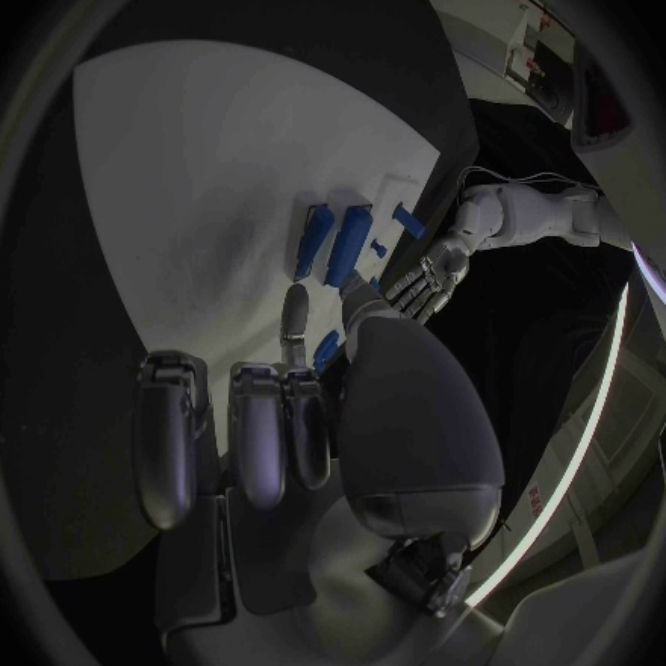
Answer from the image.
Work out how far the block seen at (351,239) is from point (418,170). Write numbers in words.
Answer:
eighteen centimetres
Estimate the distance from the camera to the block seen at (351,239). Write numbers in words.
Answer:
sixteen centimetres
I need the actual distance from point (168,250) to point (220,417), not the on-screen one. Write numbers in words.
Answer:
twenty centimetres
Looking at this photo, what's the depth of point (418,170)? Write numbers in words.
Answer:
twenty-four centimetres
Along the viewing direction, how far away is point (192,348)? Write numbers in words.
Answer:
thirteen centimetres
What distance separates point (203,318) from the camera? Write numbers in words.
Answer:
thirteen centimetres
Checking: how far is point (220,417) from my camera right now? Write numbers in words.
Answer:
twenty-three centimetres
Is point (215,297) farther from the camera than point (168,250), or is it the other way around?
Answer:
point (215,297)
